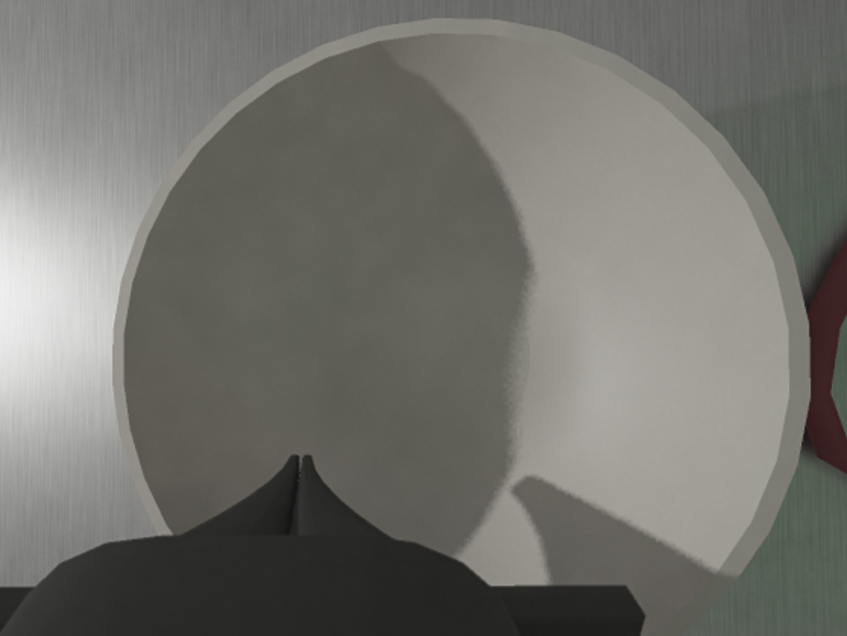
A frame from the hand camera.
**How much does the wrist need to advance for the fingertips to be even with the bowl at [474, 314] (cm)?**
Around 2.8 centimeters forward.

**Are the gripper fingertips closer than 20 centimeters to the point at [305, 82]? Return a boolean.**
true

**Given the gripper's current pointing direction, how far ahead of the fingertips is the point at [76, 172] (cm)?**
8.2 centimeters in the pointing direction.

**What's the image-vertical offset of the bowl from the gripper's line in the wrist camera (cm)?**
I'd say 2.7 centimeters up.

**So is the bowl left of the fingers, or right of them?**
It's right for the bowl.

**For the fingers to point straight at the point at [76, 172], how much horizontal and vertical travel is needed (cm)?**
Move the gripper 8.2 centimeters left and 6.2 centimeters up.

